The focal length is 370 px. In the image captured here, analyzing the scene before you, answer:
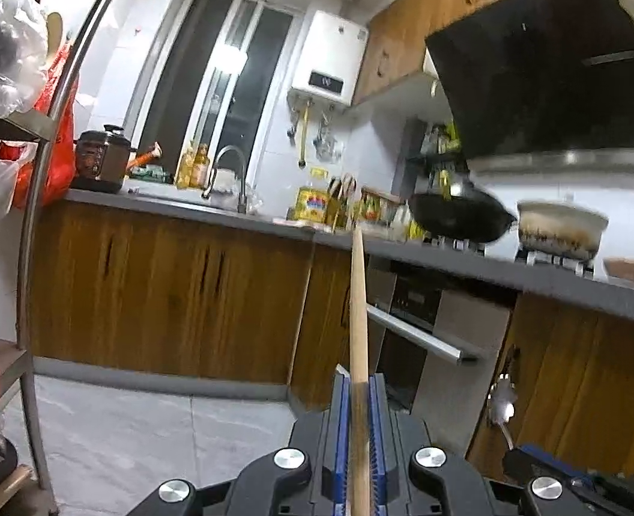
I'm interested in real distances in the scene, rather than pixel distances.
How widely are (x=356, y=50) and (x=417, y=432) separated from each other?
223.8cm

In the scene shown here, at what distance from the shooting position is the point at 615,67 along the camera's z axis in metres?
0.669

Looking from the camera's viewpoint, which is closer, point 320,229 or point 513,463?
point 513,463

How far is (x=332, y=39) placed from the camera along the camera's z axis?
6.123 feet

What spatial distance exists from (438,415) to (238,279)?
1.003 meters

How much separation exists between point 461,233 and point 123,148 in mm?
1394

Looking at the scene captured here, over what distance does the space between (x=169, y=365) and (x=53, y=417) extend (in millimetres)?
556

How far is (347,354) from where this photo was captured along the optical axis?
3.656 feet

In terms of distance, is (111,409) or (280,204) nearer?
(111,409)

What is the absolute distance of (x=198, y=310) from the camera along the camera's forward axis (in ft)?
4.687

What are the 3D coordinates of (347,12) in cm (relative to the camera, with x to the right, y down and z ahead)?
(15.0, -157.4, 198.5)

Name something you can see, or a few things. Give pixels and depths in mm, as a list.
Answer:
- sink tap [242, 197]: 1886 mm
- yellow oil bottle [310, 204]: 1842 mm
- black wok [459, 215]: 1042 mm
- wooden chopstick [357, 325]: 146 mm
- white lidded pot [561, 231]: 701 mm

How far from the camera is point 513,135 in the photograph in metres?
1.160

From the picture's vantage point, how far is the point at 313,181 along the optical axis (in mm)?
1941

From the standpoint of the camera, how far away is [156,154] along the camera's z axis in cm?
189.0

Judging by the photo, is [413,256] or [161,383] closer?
[413,256]

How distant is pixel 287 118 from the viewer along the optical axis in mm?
2019

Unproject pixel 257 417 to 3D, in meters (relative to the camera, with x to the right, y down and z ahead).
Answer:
(-0.257, 0.649, 1.415)
